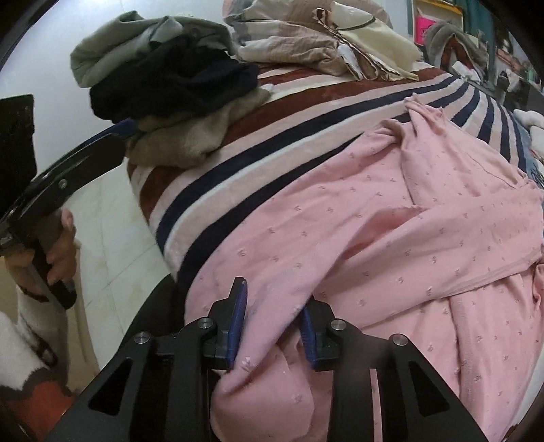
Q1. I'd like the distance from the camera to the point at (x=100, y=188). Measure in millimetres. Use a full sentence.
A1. Measured from the camera, the point at (x=100, y=188) is 1262mm away.

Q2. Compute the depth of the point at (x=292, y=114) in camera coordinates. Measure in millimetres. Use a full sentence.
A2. The point at (x=292, y=114) has a depth from the camera of 288mm.

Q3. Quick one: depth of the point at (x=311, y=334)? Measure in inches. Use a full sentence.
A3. In camera coordinates, the point at (x=311, y=334) has a depth of 3.0in.

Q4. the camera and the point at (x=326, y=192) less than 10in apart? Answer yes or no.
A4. yes

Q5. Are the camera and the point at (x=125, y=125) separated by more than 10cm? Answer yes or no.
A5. yes

